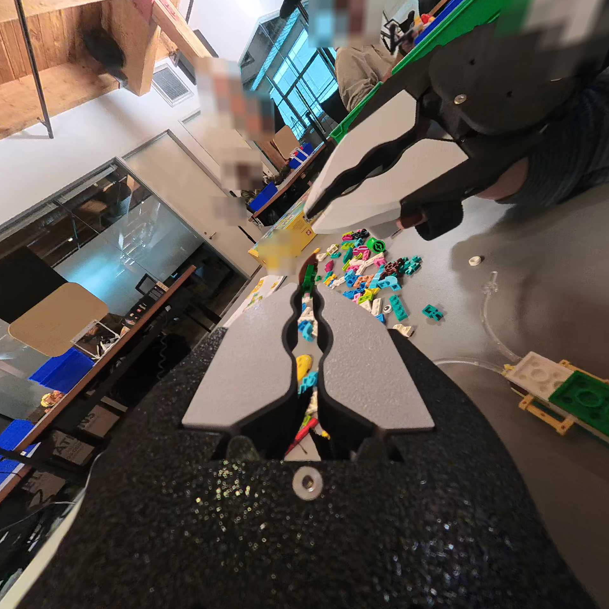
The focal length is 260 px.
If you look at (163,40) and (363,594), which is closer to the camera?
(363,594)

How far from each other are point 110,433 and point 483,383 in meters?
3.94

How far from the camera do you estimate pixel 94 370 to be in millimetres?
1317

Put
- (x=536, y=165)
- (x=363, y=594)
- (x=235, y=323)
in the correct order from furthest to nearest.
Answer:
(x=536, y=165) > (x=235, y=323) > (x=363, y=594)

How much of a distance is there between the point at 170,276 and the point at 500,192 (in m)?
4.11

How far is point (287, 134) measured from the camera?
2575 millimetres

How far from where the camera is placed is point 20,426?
150.3 centimetres

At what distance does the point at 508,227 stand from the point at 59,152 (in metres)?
4.60

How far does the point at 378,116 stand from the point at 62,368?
182.7 centimetres

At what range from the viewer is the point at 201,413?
0.07 m

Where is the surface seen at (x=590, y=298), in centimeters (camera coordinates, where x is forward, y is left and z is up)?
(13.0, -14.5, 0.3)

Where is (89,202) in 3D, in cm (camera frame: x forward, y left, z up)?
(326.7, 273.1, 129.4)

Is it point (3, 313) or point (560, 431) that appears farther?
point (3, 313)

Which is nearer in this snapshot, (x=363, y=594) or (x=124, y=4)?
(x=363, y=594)

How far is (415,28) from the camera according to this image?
1492 millimetres

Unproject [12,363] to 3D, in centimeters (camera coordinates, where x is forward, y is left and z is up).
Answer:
(267.5, 303.6, -60.8)

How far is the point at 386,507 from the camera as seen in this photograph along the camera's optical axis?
4.6cm

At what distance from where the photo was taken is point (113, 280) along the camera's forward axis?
330.0 centimetres

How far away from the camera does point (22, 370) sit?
2708 mm

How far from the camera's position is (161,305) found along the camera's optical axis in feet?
5.18

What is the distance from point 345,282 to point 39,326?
1.58m

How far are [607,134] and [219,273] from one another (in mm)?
4332

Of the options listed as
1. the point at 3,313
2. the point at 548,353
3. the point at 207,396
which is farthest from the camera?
the point at 3,313
